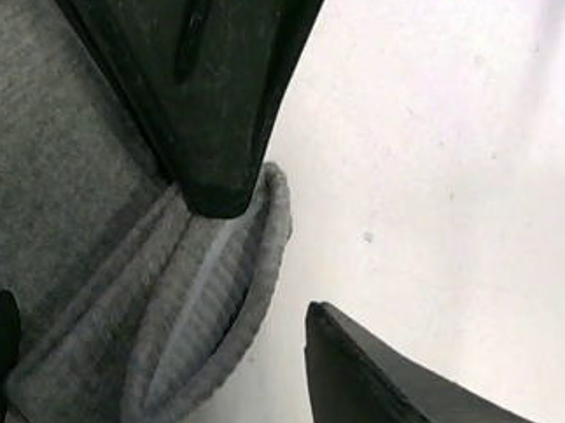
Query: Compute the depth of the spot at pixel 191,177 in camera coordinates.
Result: That's 15.1 cm.
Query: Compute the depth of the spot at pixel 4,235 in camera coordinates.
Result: That's 15.3 cm.
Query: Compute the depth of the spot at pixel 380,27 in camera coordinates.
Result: That's 25.4 cm.
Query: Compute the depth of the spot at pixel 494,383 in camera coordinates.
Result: That's 24.6 cm.
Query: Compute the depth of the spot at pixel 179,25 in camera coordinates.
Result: That's 13.7 cm.
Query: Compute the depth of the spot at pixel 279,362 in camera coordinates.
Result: That's 19.4 cm.
